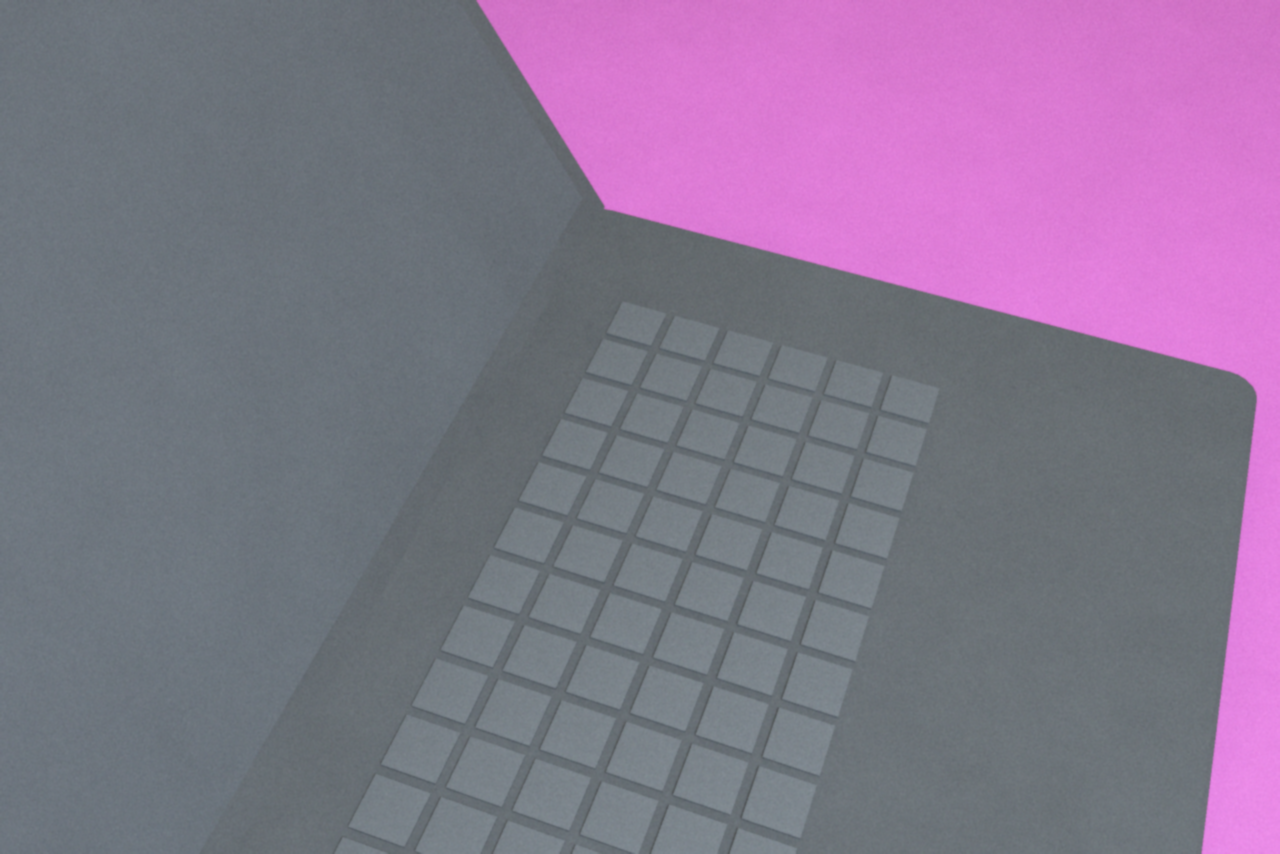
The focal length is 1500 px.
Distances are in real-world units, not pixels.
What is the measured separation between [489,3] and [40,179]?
32.6 cm

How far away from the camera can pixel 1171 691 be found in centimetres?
42.3

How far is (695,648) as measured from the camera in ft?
1.402

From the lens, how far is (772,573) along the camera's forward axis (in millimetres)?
445

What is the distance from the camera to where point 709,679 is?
422 millimetres

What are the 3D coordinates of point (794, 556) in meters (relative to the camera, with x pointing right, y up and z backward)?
(0.046, -0.039, -0.449)

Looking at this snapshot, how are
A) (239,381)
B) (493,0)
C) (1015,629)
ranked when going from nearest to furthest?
(239,381) < (1015,629) < (493,0)

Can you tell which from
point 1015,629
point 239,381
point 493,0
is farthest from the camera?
point 493,0

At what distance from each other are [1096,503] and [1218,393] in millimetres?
68

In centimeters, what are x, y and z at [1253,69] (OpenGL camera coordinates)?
(25.9, 15.1, -63.4)

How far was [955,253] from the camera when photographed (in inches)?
21.87

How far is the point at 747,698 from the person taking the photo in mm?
417

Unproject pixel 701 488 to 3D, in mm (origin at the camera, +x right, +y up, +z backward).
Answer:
(19, -19, -465)

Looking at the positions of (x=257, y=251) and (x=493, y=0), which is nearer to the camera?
(x=257, y=251)

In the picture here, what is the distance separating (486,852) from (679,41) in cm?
37.4

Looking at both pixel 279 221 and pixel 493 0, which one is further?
pixel 493 0

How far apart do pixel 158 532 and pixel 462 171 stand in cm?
16.7

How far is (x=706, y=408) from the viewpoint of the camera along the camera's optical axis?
48.7 centimetres

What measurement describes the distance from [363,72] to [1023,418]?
23.5 centimetres

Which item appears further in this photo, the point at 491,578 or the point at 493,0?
the point at 493,0

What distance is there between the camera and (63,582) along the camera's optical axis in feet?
1.158

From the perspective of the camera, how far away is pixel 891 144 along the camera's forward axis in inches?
23.45

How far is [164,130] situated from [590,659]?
0.600 feet
